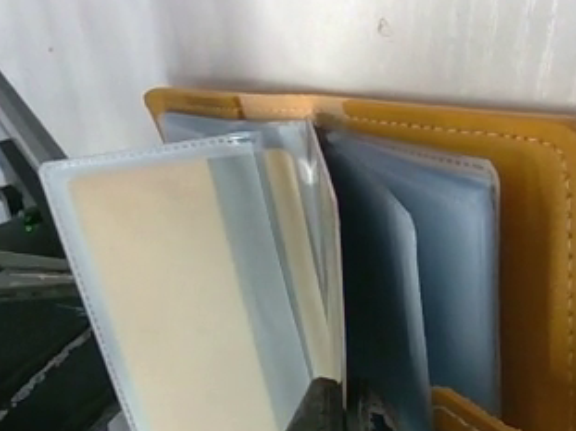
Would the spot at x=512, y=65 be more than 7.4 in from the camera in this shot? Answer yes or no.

no

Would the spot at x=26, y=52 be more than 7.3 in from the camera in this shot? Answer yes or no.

yes

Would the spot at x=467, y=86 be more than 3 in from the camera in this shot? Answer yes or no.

yes

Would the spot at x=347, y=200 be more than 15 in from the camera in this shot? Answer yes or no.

no

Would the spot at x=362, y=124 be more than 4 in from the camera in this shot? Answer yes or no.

yes

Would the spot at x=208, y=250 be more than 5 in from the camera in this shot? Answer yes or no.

yes

